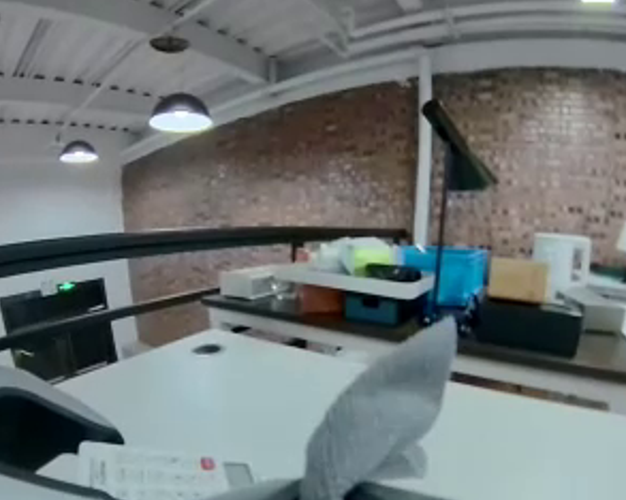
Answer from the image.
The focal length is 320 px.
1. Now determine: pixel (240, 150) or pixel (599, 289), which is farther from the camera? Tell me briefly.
Checking pixel (240, 150) against pixel (599, 289), the farther from the camera turns out to be pixel (240, 150).
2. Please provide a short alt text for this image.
A white table and a cluttered counter in a room with a brick wall.
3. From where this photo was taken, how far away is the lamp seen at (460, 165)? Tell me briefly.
The lamp seen at (460, 165) sits 0.72m from the camera.
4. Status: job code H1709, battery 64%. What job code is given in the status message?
H1709
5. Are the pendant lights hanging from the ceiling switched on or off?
The pendant lights are switched on.
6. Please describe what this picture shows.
The picture shows an indoor space with a white table in the foreground, a grey fabric-like object at the lower edge, and a dark counter holding boxes and containers in front of a brick wall.
